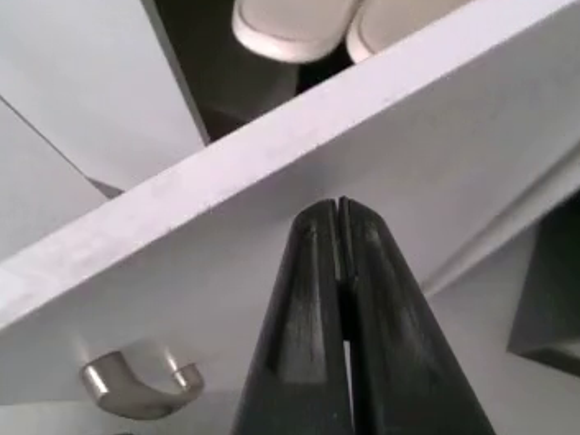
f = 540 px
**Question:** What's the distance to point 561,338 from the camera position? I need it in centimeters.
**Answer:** 73.7

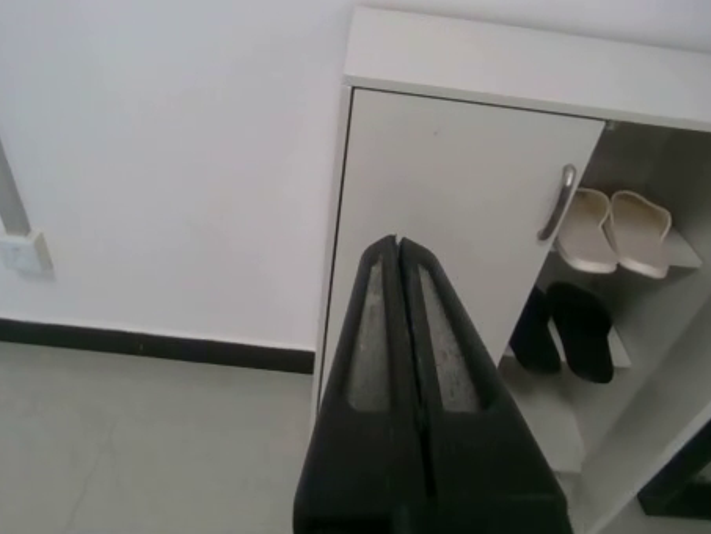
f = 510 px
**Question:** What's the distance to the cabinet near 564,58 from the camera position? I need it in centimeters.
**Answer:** 54.1

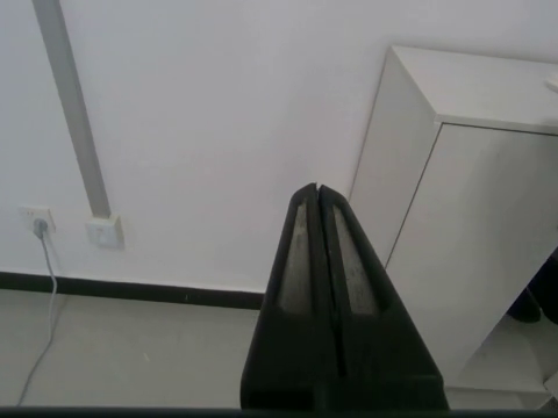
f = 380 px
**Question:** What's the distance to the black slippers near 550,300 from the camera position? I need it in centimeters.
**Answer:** 69.7

